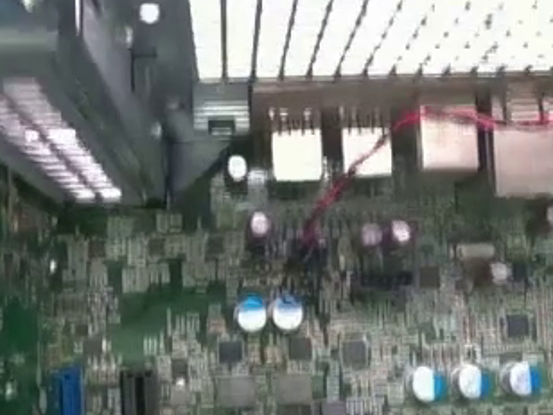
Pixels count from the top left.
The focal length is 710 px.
The distance from the camera to the spot at (377, 117) minus the distance to the spot at (40, 363) comes out to 0.9 inches.
Measured from the camera, the spot at (69, 207) is 7.4 inches away.
The z-distance from the camera to the spot at (291, 342) is 7.4 inches.
